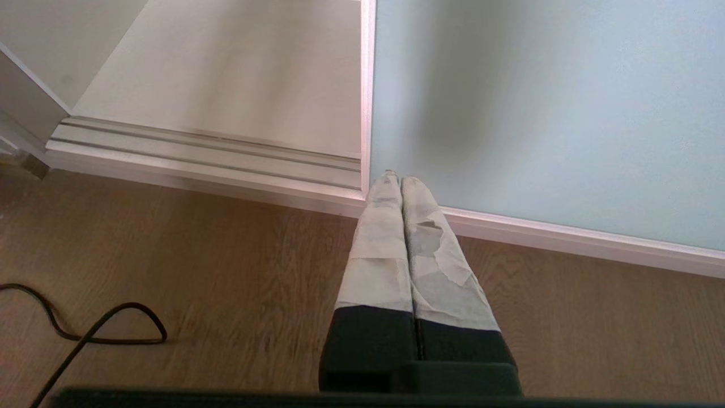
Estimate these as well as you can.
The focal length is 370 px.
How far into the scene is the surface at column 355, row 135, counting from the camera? 76.0cm
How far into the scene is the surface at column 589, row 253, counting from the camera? 77.1cm
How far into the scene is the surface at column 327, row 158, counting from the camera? 75.2cm
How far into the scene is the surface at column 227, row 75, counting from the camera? 83.3cm
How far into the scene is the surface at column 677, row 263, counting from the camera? 75.6cm
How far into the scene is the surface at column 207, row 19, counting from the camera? 90.9cm
